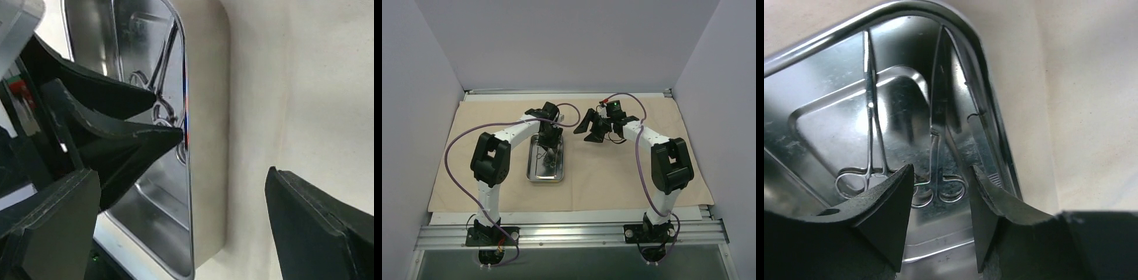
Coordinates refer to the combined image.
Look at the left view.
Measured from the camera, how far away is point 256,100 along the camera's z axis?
247 mm

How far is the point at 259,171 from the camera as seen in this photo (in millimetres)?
270

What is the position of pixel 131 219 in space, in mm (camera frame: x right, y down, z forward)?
(-57, 81, 398)

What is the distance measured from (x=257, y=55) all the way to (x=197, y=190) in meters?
0.103

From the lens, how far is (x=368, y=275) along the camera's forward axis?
0.067m

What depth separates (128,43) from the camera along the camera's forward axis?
343mm

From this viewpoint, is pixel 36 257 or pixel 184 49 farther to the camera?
pixel 184 49

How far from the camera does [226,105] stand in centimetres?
26.6

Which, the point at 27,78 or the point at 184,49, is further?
the point at 184,49

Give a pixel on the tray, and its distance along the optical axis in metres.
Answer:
[206,85], 0.241 metres

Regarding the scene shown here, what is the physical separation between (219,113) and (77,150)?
10.3 cm

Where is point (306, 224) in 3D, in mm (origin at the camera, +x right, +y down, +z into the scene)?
(30, 21, 100)

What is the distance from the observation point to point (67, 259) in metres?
0.110

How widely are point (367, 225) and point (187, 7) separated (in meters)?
0.166

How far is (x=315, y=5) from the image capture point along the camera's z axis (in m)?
0.193

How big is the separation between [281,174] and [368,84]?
0.089 m

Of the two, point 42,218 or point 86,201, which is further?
point 86,201

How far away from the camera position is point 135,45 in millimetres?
335
